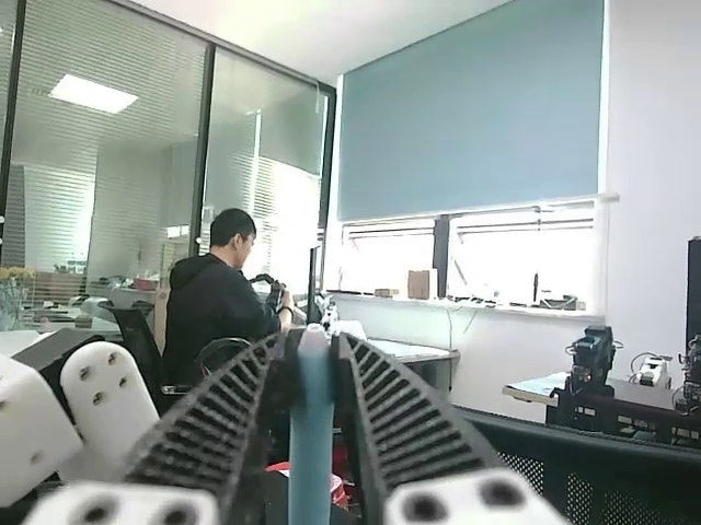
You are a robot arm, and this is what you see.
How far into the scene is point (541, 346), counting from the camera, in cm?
247.0
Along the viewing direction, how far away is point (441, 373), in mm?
2821
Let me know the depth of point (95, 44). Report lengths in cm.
269.6
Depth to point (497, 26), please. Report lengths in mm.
2694
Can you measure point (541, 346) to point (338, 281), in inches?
59.1
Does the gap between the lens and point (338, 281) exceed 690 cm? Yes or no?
no
